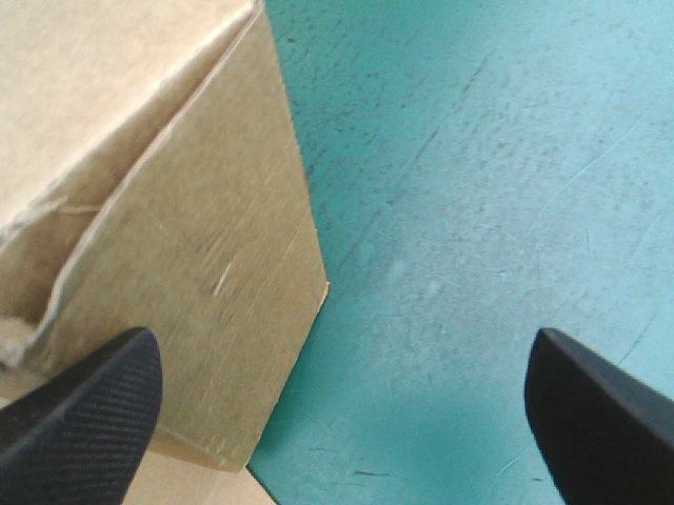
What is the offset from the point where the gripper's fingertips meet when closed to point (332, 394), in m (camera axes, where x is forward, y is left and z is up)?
(0.148, 0.003, -0.054)

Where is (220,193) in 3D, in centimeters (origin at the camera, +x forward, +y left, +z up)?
(13.2, 2.9, 0.9)

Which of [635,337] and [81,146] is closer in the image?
[81,146]

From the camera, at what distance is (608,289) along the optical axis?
26.2cm

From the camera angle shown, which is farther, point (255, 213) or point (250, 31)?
point (255, 213)

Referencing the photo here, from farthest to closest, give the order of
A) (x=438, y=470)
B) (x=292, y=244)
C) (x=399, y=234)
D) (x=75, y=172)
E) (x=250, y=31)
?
1. (x=399, y=234)
2. (x=438, y=470)
3. (x=292, y=244)
4. (x=250, y=31)
5. (x=75, y=172)

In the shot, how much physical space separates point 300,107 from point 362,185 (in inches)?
2.63

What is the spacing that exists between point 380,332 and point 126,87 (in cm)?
20.3

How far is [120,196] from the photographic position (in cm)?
9.8

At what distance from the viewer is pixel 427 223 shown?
0.947 feet

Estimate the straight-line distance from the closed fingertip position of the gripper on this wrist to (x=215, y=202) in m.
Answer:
0.05

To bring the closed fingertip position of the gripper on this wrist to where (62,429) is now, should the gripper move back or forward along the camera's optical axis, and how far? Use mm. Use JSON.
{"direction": "back", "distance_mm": 40}

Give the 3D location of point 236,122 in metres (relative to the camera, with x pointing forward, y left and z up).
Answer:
(0.126, 0.024, 0.026)

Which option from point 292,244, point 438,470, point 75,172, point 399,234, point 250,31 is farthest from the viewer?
point 399,234

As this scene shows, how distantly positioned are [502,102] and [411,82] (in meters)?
0.06

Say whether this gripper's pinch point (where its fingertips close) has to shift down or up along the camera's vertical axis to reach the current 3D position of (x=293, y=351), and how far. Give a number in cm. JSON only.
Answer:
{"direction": "down", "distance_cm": 3.2}

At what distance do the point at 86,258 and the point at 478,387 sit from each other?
21.3cm

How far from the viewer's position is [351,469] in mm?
258

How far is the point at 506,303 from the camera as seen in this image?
269 mm

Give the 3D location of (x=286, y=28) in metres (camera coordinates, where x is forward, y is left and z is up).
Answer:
(0.343, 0.032, 0.131)

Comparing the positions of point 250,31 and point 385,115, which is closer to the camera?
point 250,31

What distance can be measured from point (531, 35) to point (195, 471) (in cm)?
30.8

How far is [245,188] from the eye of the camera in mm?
144

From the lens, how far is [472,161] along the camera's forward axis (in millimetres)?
295

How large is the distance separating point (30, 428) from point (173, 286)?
5.3 cm

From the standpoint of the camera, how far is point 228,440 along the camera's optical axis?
8.61 inches

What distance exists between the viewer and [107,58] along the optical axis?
10.6 cm
